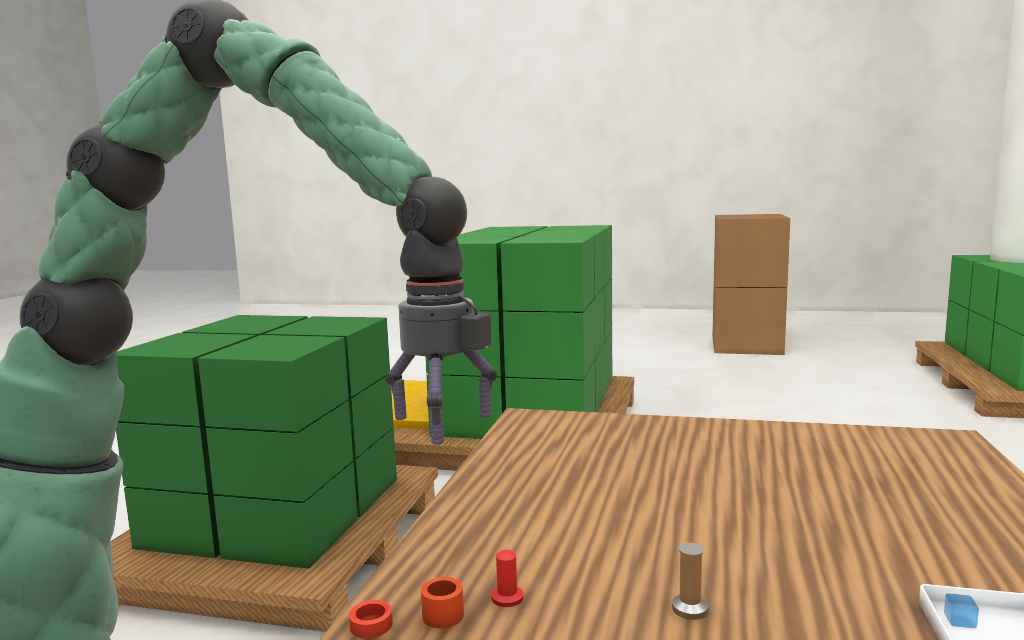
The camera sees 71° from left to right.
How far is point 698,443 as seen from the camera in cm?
146.0

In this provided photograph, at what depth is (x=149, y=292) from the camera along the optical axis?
382.58 inches

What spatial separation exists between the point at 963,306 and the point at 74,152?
5.125 m

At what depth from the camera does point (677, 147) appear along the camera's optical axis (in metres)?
7.034

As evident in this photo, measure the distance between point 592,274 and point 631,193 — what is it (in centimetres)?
404.0

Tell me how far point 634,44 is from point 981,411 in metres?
4.597

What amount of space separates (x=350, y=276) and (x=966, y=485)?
7416 mm

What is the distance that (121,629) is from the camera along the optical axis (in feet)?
7.252

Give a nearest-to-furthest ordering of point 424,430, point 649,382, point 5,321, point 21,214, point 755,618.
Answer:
point 755,618 < point 424,430 < point 649,382 < point 5,321 < point 21,214

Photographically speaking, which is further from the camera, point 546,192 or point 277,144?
point 277,144

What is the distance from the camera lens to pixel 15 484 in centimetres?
78.4

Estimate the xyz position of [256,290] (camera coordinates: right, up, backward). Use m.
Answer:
(-2.995, 0.346, -8.458)

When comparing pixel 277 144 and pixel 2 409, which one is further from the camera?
pixel 277 144

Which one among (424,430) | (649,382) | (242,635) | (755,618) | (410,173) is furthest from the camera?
(649,382)

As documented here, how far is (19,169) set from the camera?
973.3cm

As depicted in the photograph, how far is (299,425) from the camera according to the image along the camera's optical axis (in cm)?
218.5

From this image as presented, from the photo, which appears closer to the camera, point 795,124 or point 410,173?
point 410,173

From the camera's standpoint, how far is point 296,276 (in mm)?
8297

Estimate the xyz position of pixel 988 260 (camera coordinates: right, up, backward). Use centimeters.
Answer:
(297.4, 37.1, -450.4)

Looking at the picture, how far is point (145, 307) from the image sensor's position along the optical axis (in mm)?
8448

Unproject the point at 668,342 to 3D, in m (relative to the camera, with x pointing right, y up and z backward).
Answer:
(1.269, -0.182, -5.848)

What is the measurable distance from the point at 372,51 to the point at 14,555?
24.746ft

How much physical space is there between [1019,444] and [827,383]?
1.204 metres
